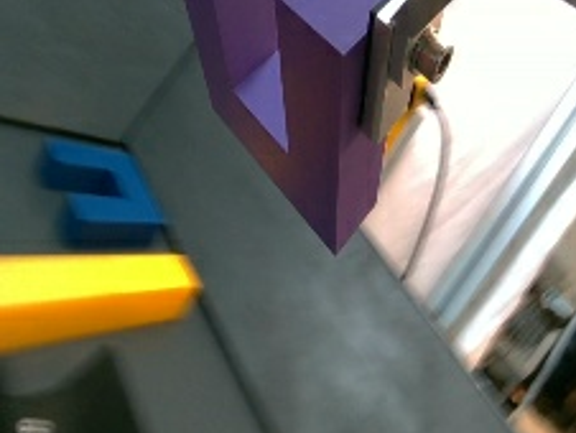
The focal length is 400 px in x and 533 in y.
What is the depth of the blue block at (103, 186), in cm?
42.5
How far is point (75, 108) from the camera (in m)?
0.507
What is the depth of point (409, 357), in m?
0.444
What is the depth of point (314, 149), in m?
0.151
